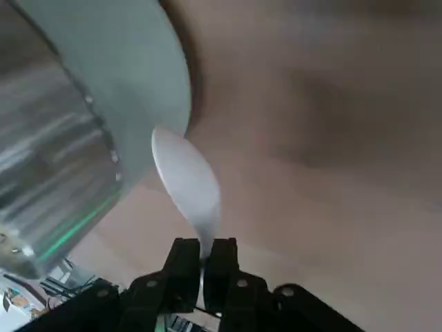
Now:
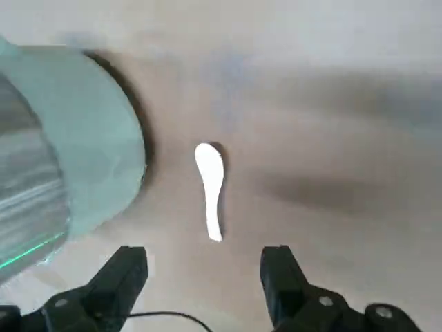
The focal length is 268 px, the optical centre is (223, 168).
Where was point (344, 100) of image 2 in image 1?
out of view
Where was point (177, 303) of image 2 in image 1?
hidden
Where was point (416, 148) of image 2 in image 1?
out of view
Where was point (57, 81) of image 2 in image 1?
out of view
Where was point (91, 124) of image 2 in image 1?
[122, 44]
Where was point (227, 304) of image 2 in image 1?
[284, 242]
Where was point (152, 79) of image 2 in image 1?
out of view
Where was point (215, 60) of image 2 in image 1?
out of view
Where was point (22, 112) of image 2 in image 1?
[24, 30]
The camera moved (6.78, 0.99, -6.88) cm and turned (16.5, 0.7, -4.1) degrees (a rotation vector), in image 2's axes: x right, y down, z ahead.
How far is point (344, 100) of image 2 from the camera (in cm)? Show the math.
In image 1: out of view, so can't triangulate
Depth by eye ≈ 24.9 cm
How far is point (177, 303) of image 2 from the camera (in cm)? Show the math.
In image 1: hidden, so can't triangulate
Depth by eye ≈ 47.5 cm
